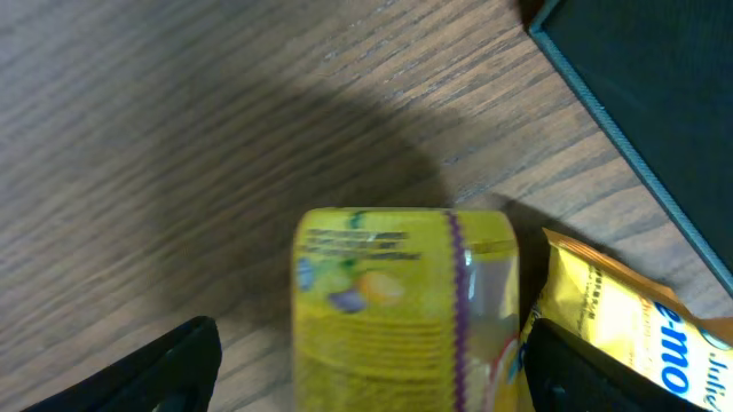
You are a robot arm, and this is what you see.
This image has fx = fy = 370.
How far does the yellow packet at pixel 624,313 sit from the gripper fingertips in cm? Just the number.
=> 6.5
